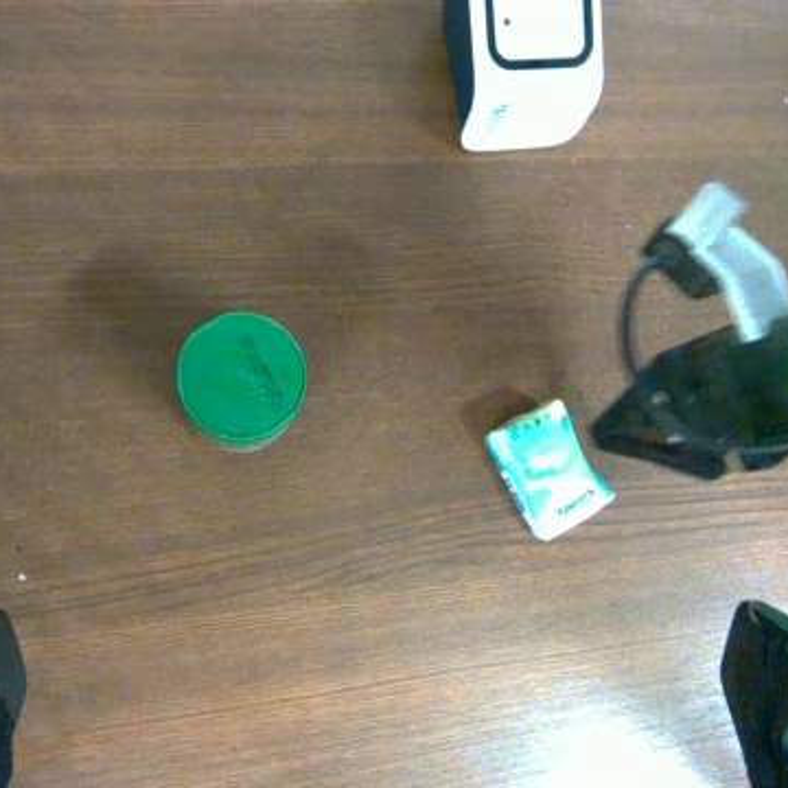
Q: Estimate how far the teal packet near (559, 489) sits to the left or right of the gripper tips. Answer in centimeters. Round it.
A: 12 centimetres to the right.
Q: How far do the fingertips need to slide left or right to match up with the green lid near (241, 368) in centimeters? Round it.
A: 7 centimetres to the left.
Q: I want to know how far the teal packet near (559, 489) is from the camera. Answer in centimeters. Round it.
A: Approx. 45 centimetres.
Q: How far in the gripper's pointing direction does the green lid near (241, 368) lie beyond the fingertips in centimeters? Round it.
A: Approx. 26 centimetres.
